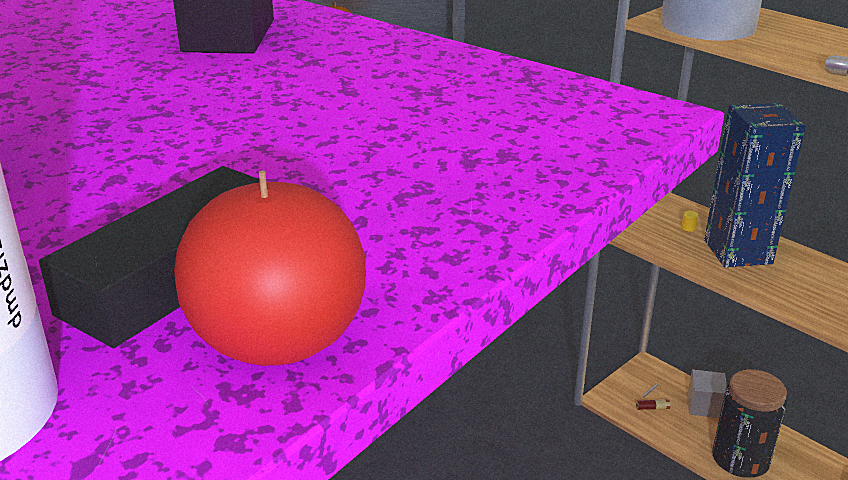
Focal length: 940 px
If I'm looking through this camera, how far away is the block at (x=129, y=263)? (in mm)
384 mm
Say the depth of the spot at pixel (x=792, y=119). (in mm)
1148 mm
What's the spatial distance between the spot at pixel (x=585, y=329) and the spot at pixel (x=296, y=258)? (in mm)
1091 mm
